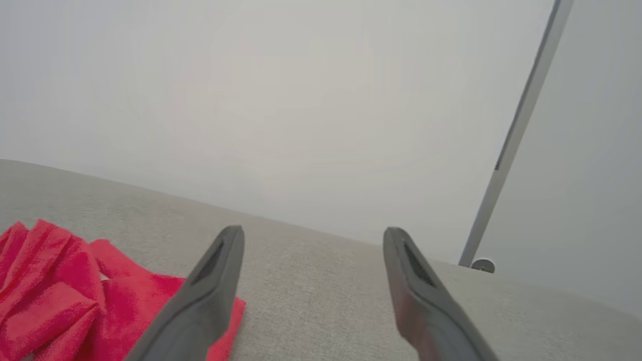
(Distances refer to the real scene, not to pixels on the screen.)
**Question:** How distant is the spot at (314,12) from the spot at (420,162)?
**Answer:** Approximately 28.5 centimeters.

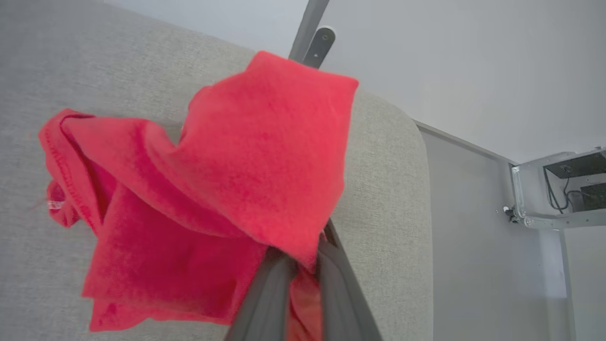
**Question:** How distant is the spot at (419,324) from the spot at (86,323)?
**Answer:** Approximately 31.3 centimeters.

